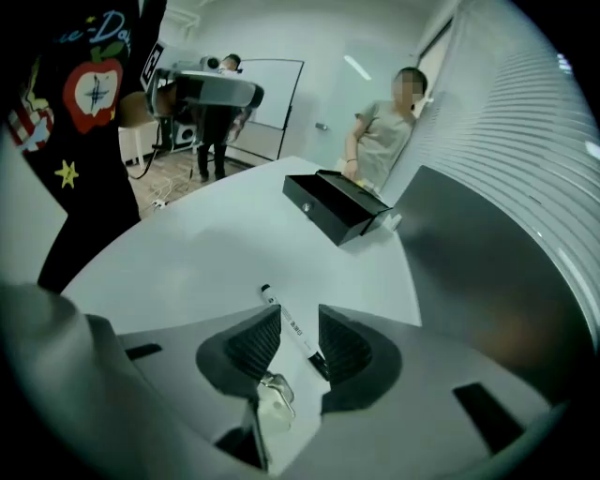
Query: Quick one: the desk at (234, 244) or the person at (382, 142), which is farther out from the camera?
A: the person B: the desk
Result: A
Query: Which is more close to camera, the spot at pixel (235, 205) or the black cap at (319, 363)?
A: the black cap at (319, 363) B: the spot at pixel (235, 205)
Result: A
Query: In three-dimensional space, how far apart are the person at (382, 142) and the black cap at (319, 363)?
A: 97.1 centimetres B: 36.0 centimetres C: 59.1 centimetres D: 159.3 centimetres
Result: A
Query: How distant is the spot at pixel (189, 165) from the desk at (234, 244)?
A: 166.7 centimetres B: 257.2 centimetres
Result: B
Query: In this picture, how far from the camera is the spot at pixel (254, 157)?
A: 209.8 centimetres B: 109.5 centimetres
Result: A
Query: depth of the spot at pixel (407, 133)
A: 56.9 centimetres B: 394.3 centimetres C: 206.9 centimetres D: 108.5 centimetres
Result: A
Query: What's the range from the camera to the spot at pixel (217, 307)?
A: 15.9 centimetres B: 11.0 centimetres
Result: A
